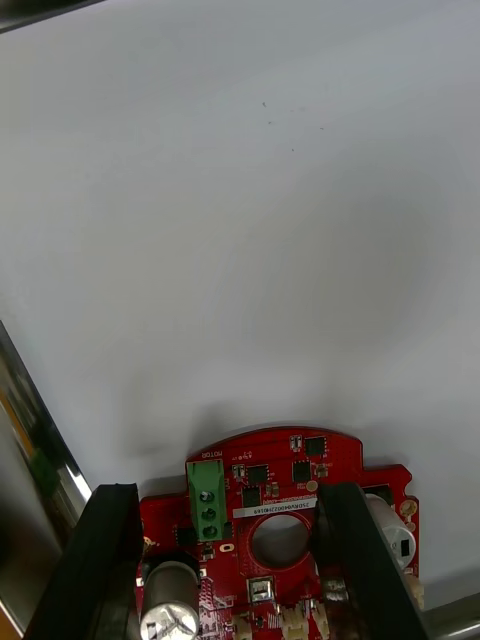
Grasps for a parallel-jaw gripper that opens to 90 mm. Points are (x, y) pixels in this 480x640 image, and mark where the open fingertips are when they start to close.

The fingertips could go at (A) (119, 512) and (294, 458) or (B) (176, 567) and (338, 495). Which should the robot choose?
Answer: A

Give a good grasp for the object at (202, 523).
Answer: [[152, 500], [261, 482]]

